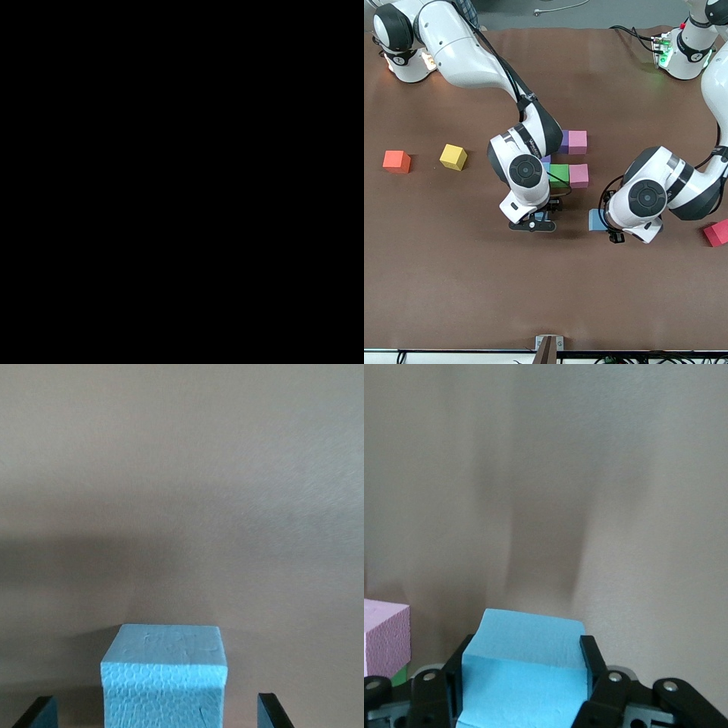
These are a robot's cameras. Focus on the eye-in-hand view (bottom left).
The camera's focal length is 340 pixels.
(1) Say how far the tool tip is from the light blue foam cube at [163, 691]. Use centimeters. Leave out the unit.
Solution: 1.1
